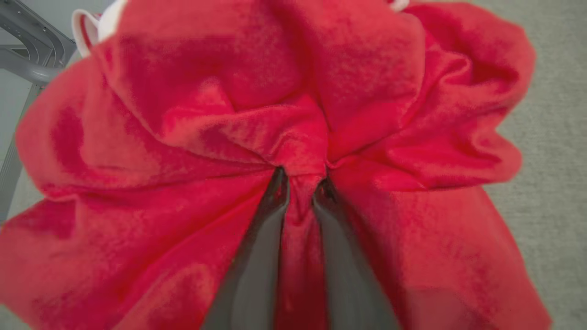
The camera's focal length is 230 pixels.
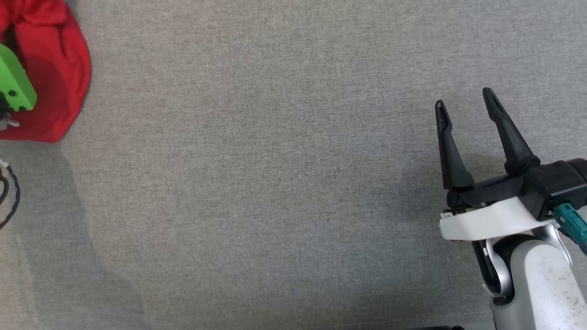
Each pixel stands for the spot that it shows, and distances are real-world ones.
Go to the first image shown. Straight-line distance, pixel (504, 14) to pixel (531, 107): 6 centimetres.
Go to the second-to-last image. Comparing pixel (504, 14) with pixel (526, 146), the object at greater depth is pixel (504, 14).
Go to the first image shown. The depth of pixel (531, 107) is 10 centimetres.
